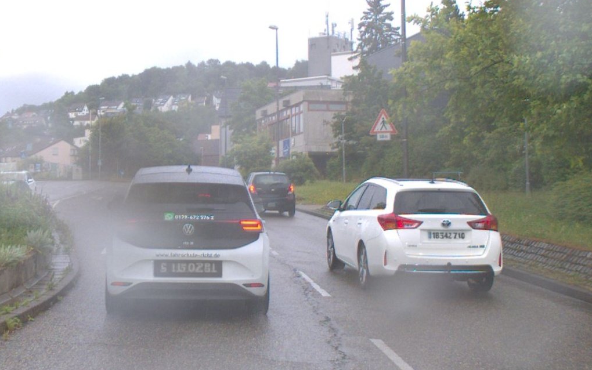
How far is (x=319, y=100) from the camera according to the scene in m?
77.6

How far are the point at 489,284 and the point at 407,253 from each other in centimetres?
113

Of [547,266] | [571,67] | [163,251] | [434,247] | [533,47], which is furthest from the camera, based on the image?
[533,47]

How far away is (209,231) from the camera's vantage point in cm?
918

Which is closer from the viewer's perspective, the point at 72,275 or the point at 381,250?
the point at 381,250

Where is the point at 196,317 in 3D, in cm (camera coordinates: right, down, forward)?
(-100, 127, 936)

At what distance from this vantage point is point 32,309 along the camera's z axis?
9.33 m

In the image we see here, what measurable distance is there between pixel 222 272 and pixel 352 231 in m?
4.83

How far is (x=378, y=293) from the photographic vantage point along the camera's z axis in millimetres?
11999

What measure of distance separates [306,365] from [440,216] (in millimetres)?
4450

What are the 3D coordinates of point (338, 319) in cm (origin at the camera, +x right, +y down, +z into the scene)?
(44, 134, 988)

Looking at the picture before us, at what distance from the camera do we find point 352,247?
45.0ft

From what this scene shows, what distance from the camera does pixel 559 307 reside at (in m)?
11.4

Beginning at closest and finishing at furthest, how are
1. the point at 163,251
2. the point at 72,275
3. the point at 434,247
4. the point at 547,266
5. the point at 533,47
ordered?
1. the point at 163,251
2. the point at 434,247
3. the point at 72,275
4. the point at 547,266
5. the point at 533,47

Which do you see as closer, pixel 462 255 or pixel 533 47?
pixel 462 255

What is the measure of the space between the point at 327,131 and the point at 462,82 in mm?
50263

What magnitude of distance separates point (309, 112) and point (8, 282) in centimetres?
6767

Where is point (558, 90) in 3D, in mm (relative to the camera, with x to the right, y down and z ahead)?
(5689, -1962, 20870)

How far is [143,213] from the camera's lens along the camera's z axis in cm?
926

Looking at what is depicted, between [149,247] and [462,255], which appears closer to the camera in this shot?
[149,247]

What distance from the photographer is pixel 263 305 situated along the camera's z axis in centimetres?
929

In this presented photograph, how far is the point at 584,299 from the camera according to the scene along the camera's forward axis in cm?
1224

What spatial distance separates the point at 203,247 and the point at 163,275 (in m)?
0.47
